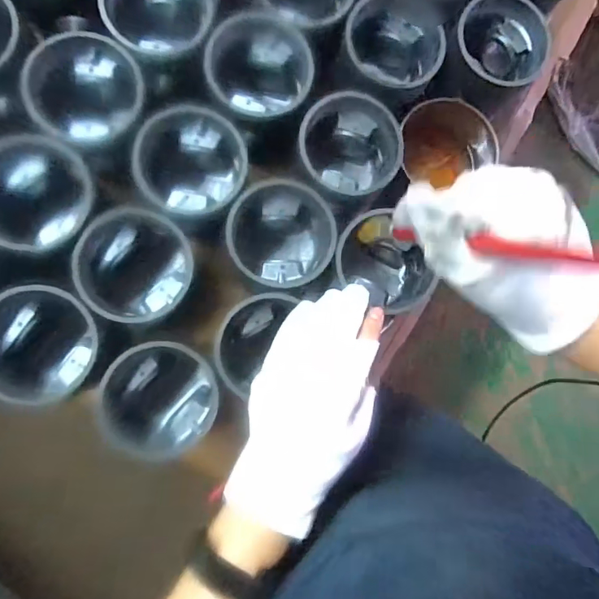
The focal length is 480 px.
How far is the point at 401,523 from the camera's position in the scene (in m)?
0.347

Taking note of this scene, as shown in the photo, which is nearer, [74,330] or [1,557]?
[74,330]

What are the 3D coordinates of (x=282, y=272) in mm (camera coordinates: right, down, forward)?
(-14, -23, 420)

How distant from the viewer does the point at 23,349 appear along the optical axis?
1.342 feet

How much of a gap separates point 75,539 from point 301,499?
103.9 cm

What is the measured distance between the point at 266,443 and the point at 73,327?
0.201 meters

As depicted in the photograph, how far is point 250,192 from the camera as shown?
0.402 m

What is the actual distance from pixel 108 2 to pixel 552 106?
1441mm

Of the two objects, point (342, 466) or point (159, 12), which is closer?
point (342, 466)

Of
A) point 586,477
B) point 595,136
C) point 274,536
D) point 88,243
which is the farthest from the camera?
point 586,477

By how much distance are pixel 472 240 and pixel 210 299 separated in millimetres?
308

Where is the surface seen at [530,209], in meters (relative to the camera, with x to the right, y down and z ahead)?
(0.129, -0.050, 0.264)

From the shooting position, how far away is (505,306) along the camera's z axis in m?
0.280

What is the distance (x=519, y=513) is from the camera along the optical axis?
1.236 feet

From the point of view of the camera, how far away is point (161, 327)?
1.647 ft

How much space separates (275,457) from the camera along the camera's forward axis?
14.42 inches

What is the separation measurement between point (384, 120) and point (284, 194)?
113mm

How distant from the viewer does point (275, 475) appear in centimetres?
36.3

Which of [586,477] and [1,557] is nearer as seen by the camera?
[1,557]

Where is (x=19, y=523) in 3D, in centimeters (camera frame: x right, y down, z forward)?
(-65.1, 52.3, 114.5)

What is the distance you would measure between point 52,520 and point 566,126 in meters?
1.808

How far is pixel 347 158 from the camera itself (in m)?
0.485

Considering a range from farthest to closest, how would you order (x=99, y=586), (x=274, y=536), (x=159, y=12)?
(x=99, y=586)
(x=159, y=12)
(x=274, y=536)
